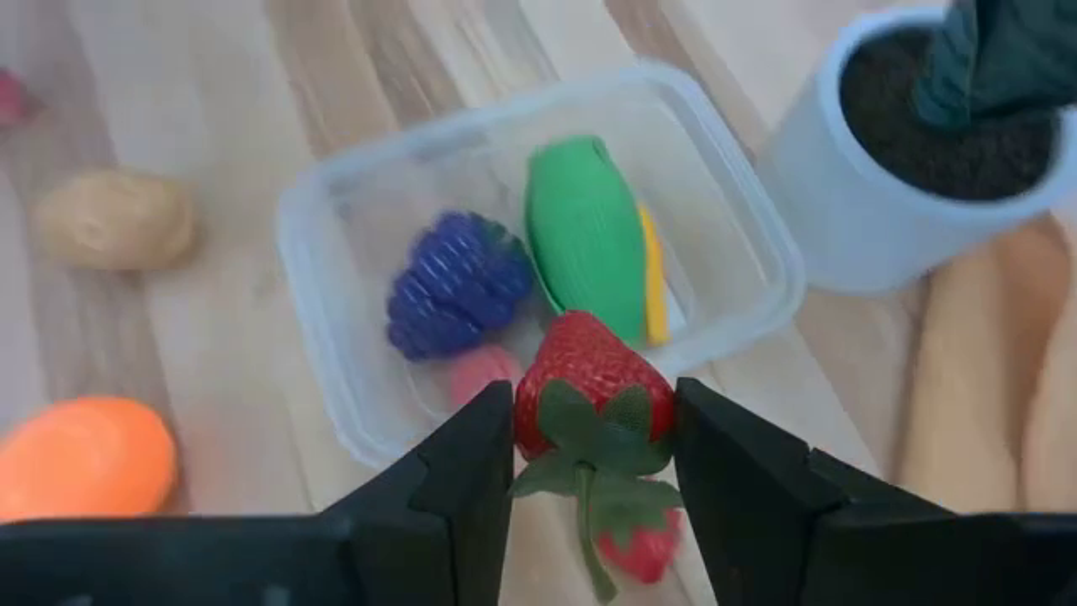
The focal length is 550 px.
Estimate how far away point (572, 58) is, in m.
0.29
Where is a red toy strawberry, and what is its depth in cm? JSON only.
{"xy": [593, 413], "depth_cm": 9.8}
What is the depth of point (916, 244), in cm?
20.4
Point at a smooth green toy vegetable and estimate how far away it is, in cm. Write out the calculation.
Location: (581, 216)
Endpoints: (533, 259), (641, 232)
Apparent size = sqrt((641 - 533)^2 + (259 - 232)^2) = 111 px
Physical size ≈ 4.3 cm
Depth = focal length * physical size / apparent size = 550 * 4.3 / 111 = 21.3 cm
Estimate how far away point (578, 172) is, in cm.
21.7
